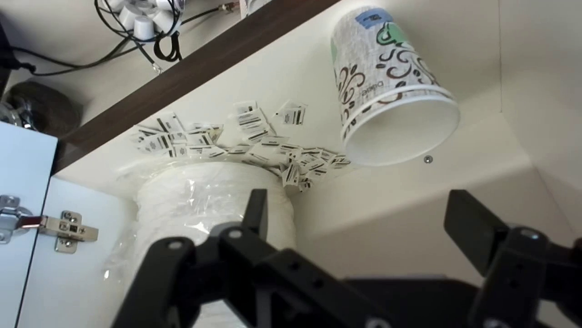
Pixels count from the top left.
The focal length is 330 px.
Give me the range from the camera to the spot at pixel (502, 56). (Unit: meters) -> 0.37 m
Which has the lower depth value, the spot at pixel (411, 256) or the spot at pixel (80, 281)? -> the spot at pixel (80, 281)
Please estimate how far the spot at pixel (60, 273) lies from the spot at pixel (458, 73). (Unit: meters) -> 0.53 m
Estimate the true distance between the spot at pixel (21, 172) and the spot at pixel (80, 281). (Unit: meters) -> 0.15 m
distance camera the spot at pixel (60, 273)
(Unit: meters) -> 0.41 m
How far off is the spot at pixel (411, 256) from the spot at pixel (502, 56) in meters? -> 0.29 m
